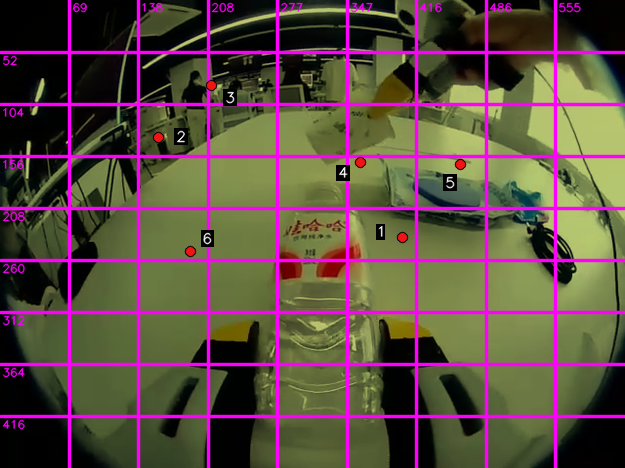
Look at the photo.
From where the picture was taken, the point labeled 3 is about 3.13m away.
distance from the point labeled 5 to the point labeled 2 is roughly 4.62m
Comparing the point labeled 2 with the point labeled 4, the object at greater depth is the point labeled 2.
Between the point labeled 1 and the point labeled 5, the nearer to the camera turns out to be the point labeled 1.
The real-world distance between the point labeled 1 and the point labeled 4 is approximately 0.19m.
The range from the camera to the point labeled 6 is 0.18m.
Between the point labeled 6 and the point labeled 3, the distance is 4.84m.
